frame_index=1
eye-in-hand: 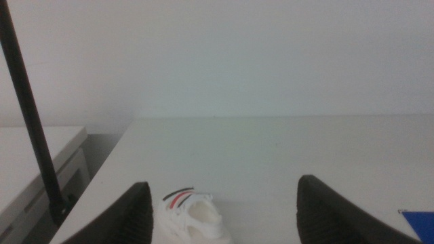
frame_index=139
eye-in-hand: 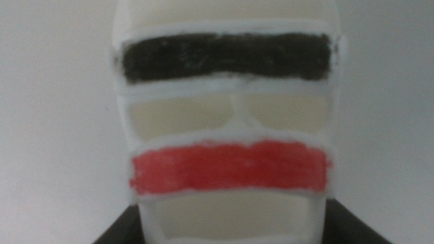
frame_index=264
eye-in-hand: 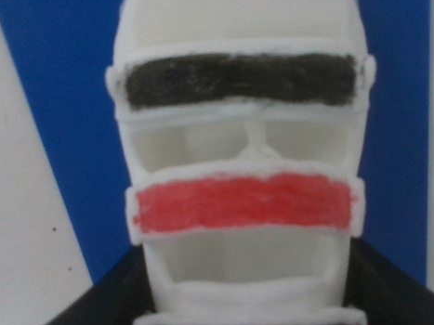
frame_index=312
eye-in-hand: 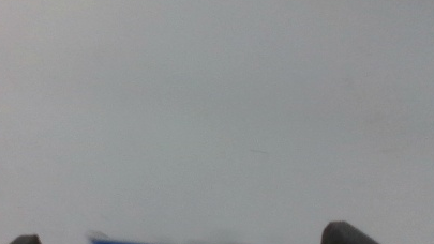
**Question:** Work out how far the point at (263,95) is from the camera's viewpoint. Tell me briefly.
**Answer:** Roughly 45.4 cm.

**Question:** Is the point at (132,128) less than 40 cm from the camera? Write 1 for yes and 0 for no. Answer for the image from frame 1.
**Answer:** 0

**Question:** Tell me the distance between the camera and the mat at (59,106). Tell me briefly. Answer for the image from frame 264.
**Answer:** 11.5 cm.

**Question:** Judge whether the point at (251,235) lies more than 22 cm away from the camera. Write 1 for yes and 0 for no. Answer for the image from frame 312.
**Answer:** 1

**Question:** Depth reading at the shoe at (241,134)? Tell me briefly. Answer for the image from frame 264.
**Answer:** The depth is 8.1 cm.

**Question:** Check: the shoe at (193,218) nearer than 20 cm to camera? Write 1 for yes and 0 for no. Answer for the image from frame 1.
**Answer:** 0

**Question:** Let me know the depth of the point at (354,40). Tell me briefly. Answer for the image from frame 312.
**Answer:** I'd estimate 49.7 cm.

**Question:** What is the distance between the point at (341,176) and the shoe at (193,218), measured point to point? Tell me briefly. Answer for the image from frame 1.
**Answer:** It's about 25.9 cm.

